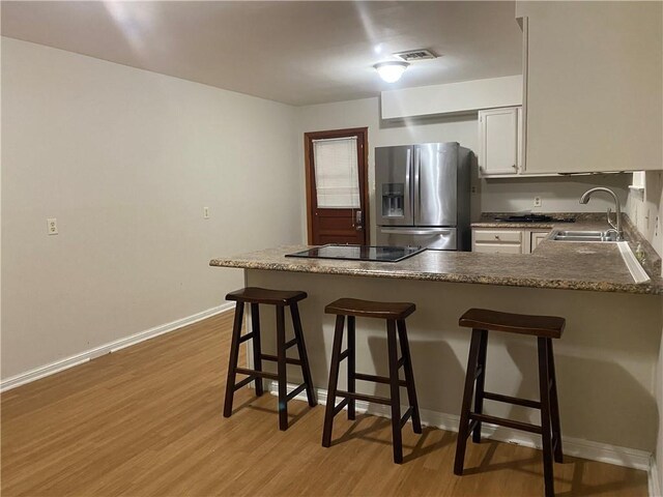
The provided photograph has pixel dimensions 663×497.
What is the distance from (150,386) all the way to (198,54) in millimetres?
2429

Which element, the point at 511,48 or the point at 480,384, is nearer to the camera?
the point at 480,384

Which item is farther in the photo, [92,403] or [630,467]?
[92,403]

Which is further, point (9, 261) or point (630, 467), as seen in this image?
point (9, 261)

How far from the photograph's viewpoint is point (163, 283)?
4.56 m

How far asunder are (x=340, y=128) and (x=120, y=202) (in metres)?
2.96

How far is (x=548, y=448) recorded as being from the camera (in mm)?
1998

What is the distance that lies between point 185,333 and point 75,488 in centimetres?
232

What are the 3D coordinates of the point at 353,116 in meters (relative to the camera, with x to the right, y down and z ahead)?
(0.27, -1.59, 6.09)

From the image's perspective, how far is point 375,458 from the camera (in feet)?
7.81

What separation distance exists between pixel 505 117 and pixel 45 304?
14.3 ft

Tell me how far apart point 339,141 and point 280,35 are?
292 cm

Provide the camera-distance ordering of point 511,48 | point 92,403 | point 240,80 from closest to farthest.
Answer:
point 92,403, point 511,48, point 240,80

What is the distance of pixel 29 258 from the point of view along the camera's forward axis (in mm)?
3482

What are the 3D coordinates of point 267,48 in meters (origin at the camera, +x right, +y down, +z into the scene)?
(-0.46, -1.46, 3.67)

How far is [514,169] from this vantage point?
5.05 metres

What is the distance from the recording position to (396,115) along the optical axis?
17.9ft

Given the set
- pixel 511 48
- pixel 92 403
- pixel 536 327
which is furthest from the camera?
pixel 511 48

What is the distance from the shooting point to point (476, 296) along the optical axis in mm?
2504

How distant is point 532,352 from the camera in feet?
7.91

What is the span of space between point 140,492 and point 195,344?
2065 millimetres

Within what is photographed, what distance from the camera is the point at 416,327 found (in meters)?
2.68

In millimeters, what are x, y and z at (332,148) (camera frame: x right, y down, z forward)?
(6, -1253, 6332)
